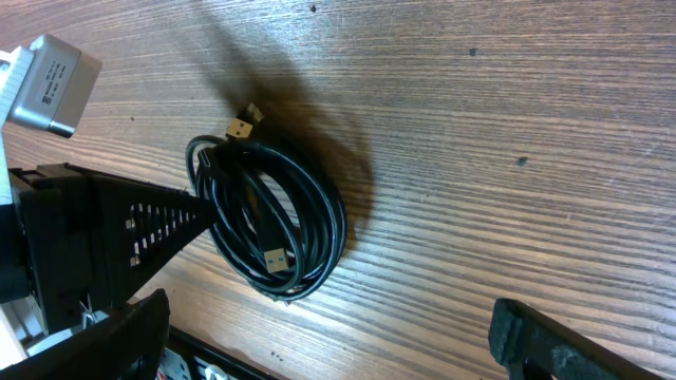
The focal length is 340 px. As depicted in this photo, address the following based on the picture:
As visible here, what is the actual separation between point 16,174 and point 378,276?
20.6 centimetres

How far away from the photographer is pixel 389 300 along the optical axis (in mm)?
228

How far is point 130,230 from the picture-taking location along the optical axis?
178mm

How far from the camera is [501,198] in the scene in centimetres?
16.9

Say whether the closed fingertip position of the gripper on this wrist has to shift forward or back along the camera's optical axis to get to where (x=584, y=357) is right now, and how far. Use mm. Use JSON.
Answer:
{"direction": "back", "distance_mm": 31}

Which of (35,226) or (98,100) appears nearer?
(35,226)

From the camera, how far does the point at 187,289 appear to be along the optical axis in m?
0.36

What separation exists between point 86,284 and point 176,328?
292 millimetres

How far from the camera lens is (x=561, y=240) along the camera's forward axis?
0.531ft

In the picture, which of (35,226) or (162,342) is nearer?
(162,342)

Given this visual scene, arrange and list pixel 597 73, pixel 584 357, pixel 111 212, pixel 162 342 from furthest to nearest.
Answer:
pixel 111 212 > pixel 597 73 > pixel 162 342 > pixel 584 357

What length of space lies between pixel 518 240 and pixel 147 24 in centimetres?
28.1

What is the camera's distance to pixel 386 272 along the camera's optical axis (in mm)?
221

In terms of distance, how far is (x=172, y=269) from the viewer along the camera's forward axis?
0.36 metres

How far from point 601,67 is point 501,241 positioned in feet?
0.29

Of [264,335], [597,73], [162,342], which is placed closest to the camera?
[162,342]

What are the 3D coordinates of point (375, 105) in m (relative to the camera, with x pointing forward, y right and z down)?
(0.183, 0.022, -0.045)

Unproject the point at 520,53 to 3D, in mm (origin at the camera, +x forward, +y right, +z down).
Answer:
(143, 78, -57)

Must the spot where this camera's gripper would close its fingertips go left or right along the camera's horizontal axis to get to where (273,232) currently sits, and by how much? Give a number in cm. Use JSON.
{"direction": "left", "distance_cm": 3.7}

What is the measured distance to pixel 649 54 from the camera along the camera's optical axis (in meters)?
0.12

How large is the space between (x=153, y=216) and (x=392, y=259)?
14.2 centimetres

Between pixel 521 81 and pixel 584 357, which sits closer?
pixel 584 357

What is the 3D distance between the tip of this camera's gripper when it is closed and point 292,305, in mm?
201

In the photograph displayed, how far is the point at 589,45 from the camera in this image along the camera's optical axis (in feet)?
0.43

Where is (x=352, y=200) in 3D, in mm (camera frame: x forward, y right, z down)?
(213, 11, 7)

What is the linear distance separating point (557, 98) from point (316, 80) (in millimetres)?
119

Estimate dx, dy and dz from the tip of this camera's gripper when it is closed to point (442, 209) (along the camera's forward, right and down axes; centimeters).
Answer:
(9.1, 5.9, -2.4)
